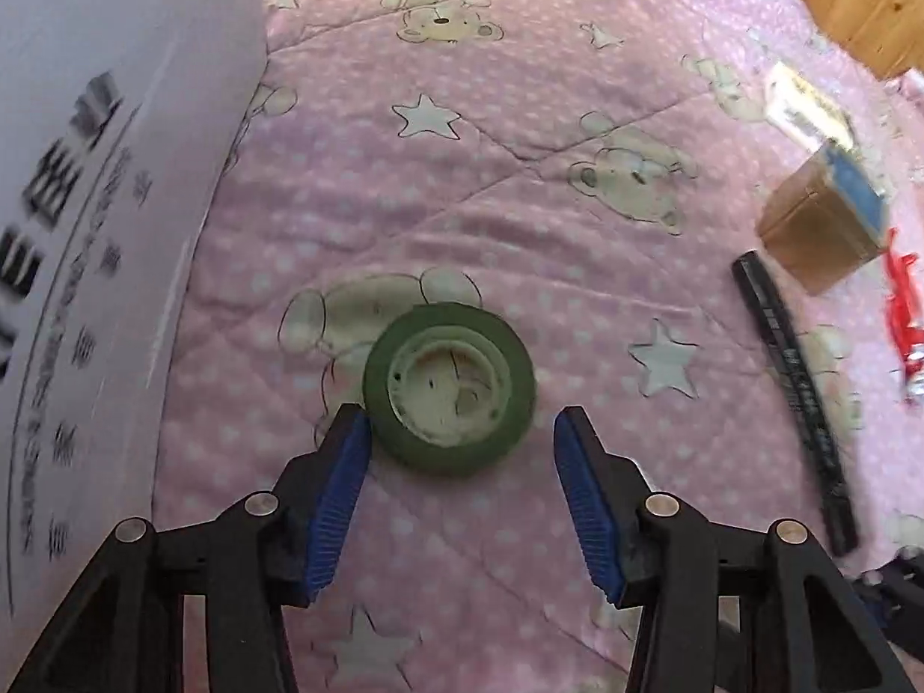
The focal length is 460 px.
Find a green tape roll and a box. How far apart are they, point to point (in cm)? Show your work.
Green tape roll: pixel (450, 379), depth ≈ 13.2 cm
Box: pixel (824, 220), depth ≈ 14.8 cm
Difference in the image plane ≈ 16.7 cm
Depth difference = 14.8 - 13.2 = 1.6 cm
Total distance = sqrt(difference in the image plane^2 + depth difference^2) = sqrt(16.7^2 + 1.6^2) = 16.8 cm
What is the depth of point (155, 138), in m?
0.093
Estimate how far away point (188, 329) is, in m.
0.124
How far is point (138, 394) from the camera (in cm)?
9.7
